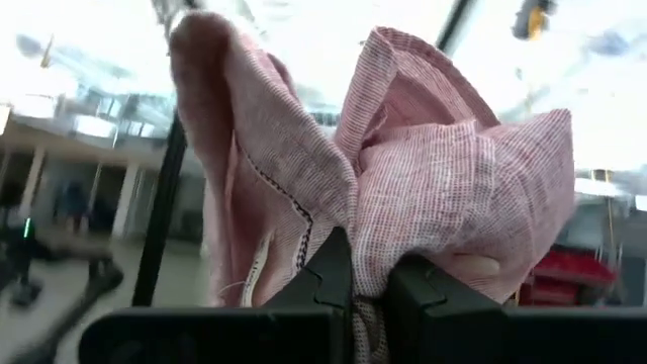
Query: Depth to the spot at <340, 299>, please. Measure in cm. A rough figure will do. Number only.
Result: 6
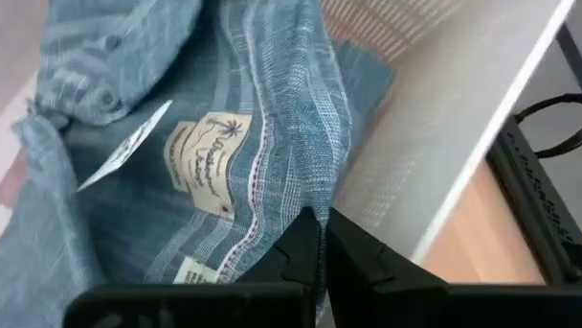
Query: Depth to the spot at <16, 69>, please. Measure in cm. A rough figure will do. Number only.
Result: 27
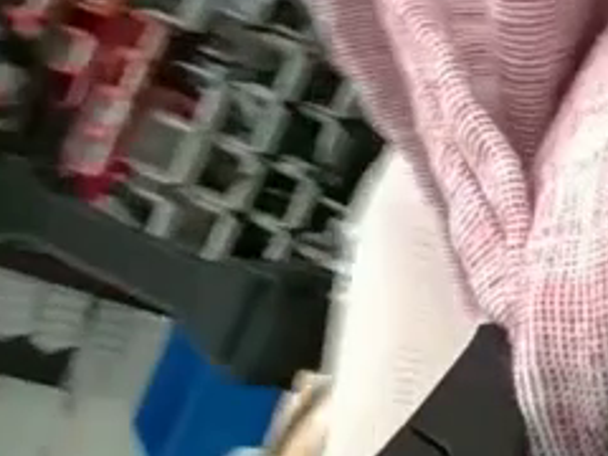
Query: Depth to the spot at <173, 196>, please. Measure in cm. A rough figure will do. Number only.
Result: 232
